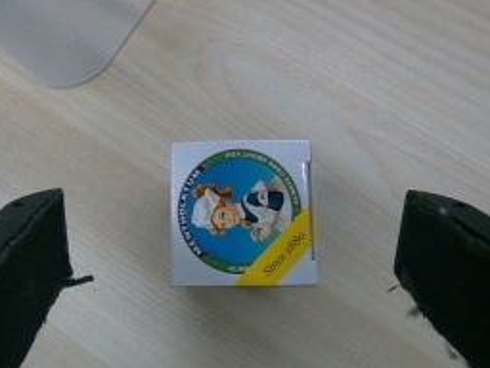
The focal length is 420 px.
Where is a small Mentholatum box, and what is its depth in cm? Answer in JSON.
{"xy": [240, 181], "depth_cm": 12.7}
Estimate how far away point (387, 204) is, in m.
0.190
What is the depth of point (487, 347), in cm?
7.1
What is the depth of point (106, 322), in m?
0.186
